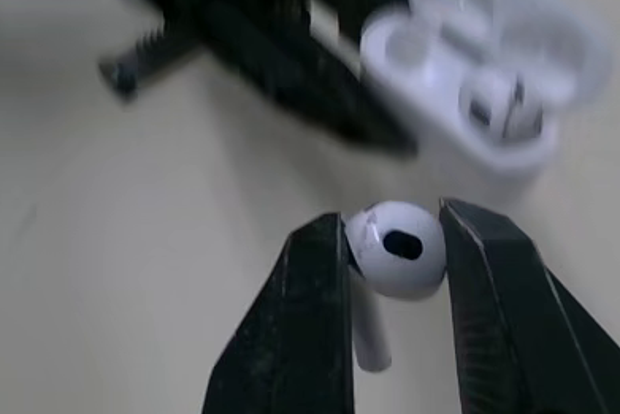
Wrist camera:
required jaw opening for the earbud seen at <501, 107> (inches)	0.8
camera-to-earbud seen at <501, 107> distance (inches)	5.5
